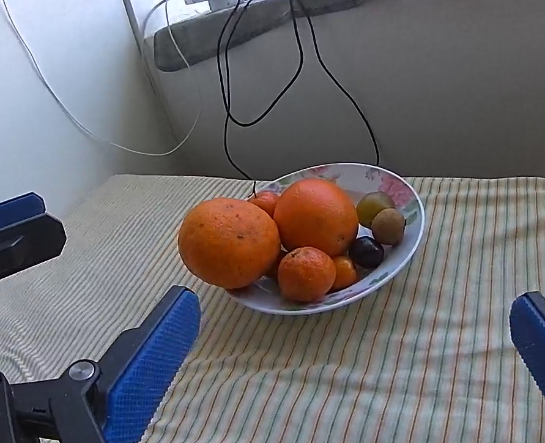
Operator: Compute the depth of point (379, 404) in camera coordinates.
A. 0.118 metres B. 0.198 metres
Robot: B
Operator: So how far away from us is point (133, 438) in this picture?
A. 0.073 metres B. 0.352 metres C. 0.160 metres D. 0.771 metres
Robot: A
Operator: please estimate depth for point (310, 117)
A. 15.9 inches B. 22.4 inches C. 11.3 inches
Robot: B
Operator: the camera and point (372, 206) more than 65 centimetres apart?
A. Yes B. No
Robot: B
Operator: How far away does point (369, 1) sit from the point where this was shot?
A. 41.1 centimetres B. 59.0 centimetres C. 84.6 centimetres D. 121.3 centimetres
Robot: A
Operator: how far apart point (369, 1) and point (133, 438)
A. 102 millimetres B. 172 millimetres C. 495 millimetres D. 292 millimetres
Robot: C
